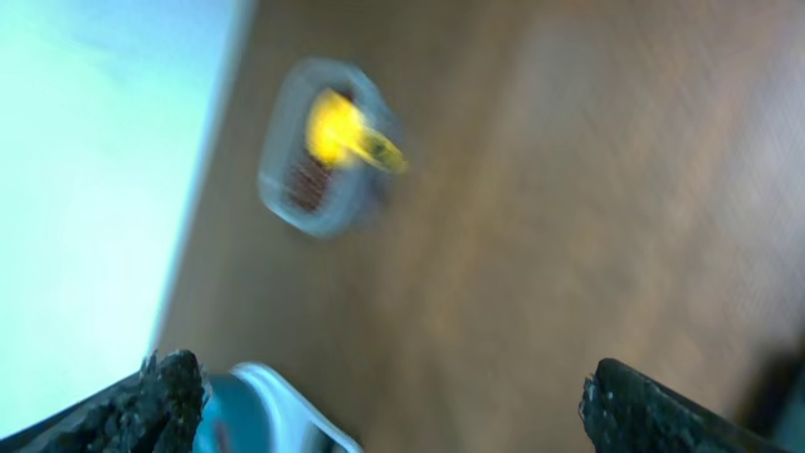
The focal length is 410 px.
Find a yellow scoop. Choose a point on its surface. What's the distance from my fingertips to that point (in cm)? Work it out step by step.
Where the fingertips would meet: pixel (397, 375), depth ≈ 9.5 cm
Yellow scoop: pixel (345, 142), depth ≈ 42.7 cm
Ahead = object depth - fingertip depth = 42.7 - 9.5 = 33.2 cm
Right of the fingertips ≈ -5.6 cm
Down from the fingertips ≈ -12.1 cm
Distance = sqrt(ahead^2 + right^2 + down^2) = sqrt(33.2^2 + (-5.6)^2 + (-12.1)^2) = 35.8 cm
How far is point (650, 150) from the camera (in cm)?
30.7
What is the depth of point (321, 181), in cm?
44.9
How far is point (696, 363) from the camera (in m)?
0.278
